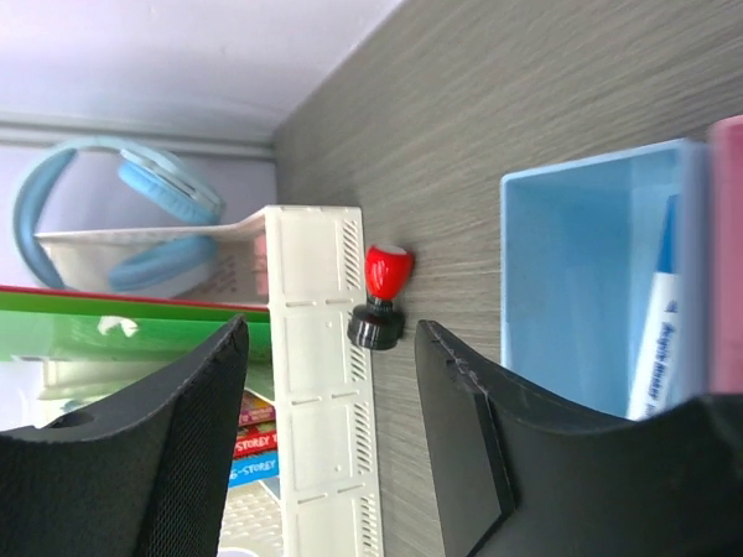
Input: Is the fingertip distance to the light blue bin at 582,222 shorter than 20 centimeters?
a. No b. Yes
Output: b
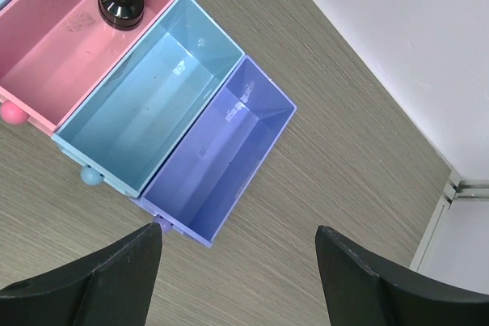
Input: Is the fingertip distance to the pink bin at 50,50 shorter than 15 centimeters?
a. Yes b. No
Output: b
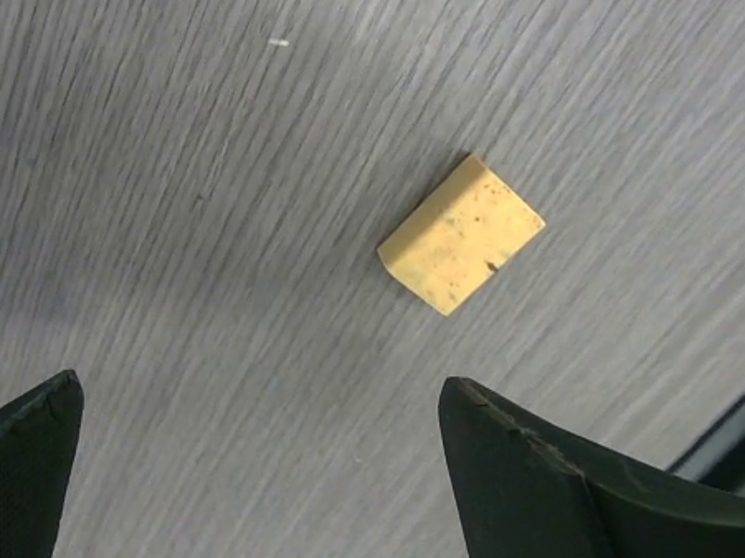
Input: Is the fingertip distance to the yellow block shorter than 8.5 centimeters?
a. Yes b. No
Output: a
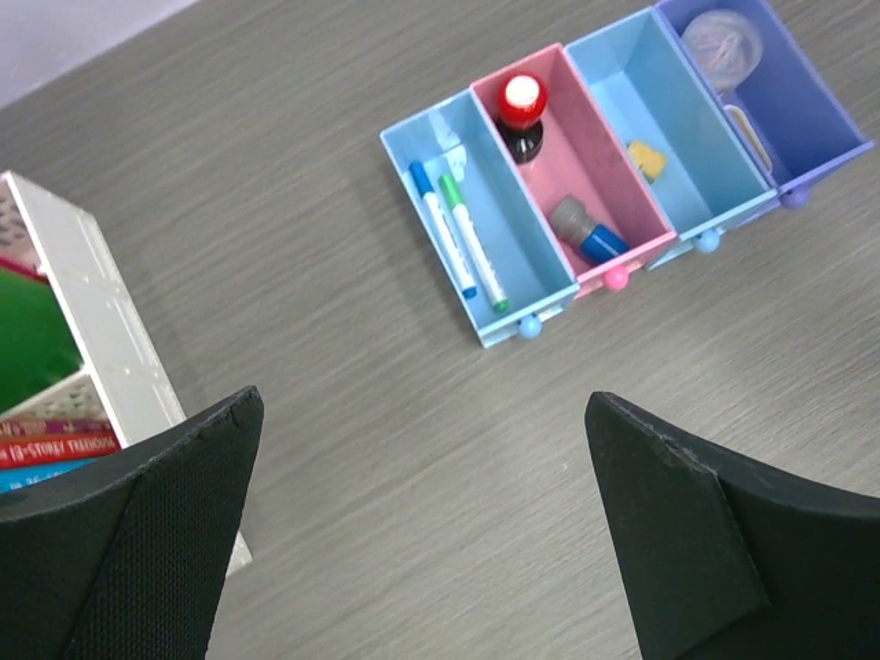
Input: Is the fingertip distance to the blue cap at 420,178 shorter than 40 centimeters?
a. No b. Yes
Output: b
